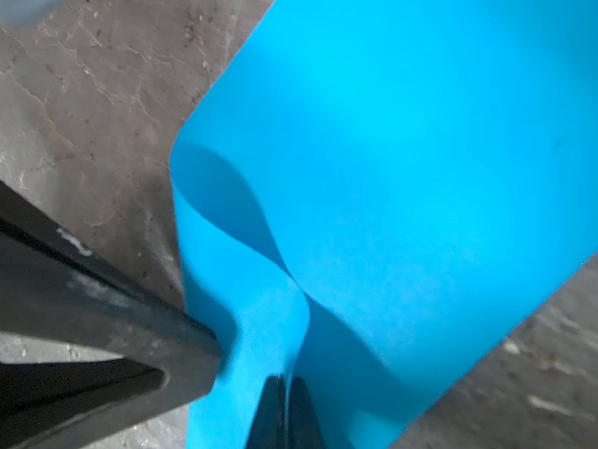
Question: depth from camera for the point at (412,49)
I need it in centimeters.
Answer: 8.5 centimeters

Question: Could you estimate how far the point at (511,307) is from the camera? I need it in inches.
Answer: 3.1 inches

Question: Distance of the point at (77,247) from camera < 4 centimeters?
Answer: No

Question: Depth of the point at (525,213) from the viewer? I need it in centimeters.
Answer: 7.8 centimeters

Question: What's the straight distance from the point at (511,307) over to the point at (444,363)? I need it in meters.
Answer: 0.019 meters

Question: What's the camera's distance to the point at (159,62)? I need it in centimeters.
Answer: 12.1 centimeters

